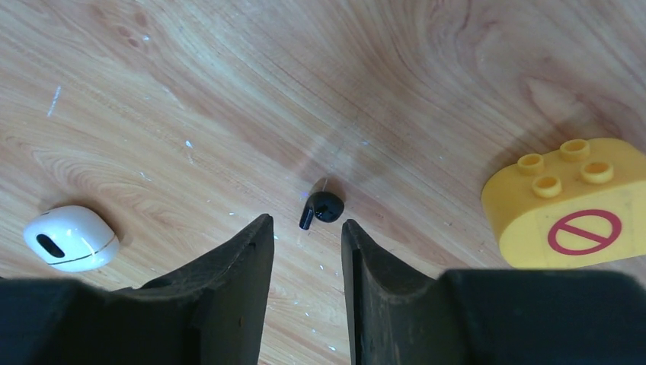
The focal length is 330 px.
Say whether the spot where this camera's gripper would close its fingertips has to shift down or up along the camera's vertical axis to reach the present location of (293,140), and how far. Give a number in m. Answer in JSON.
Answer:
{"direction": "up", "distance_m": 0.037}

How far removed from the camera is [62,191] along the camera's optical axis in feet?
0.66

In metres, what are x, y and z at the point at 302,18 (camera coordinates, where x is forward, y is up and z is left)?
(0.125, 0.062, 0.007)

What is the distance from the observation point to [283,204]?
0.18 metres

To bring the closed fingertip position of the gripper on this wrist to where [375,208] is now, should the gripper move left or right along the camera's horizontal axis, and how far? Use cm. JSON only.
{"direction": "right", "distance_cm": 3.5}

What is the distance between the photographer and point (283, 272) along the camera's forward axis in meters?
0.21

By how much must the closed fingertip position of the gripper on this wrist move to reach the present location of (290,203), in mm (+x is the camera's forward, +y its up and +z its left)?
(30, 5, 10)

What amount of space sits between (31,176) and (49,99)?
65mm

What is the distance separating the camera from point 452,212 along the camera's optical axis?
0.547ft

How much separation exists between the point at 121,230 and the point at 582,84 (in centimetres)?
25.9

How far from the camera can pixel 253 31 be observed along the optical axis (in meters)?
0.13

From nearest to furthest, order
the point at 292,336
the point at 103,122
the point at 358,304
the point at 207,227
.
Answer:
the point at 358,304, the point at 103,122, the point at 207,227, the point at 292,336

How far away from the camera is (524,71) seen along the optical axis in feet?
0.41

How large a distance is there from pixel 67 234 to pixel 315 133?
0.16m

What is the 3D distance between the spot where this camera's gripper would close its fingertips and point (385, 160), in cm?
4.6

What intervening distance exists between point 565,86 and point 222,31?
137 mm

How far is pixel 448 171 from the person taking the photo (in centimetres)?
15.4

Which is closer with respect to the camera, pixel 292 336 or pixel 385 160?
pixel 385 160

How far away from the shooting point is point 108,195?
0.649 feet

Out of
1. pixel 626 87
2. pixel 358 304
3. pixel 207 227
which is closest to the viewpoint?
pixel 358 304

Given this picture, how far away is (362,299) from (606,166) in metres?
0.10

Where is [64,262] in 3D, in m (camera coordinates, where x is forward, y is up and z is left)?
(0.204, -0.052, 0.161)

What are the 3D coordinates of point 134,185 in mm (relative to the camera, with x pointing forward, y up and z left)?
(190, -3, 108)

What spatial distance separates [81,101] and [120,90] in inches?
1.00

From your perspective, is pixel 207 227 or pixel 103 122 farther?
pixel 207 227

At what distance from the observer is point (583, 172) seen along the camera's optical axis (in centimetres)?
11.8

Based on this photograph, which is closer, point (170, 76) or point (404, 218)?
point (170, 76)
